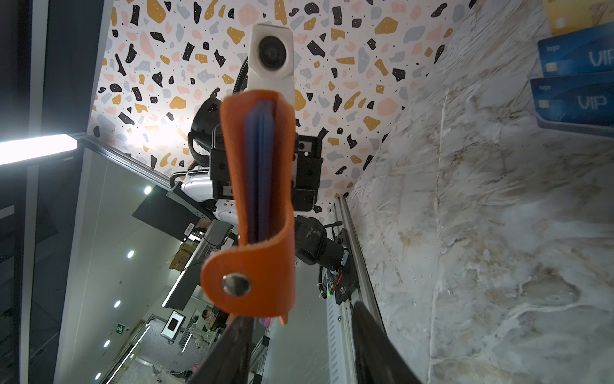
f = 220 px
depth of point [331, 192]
About 81.2 cm.

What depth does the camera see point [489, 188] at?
About 26.9 cm.

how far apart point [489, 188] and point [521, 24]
About 29.5 cm.

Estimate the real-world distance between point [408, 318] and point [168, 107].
About 89.0 cm.

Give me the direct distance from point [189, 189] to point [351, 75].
About 56.2 cm.

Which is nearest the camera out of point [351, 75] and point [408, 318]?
Point [408, 318].

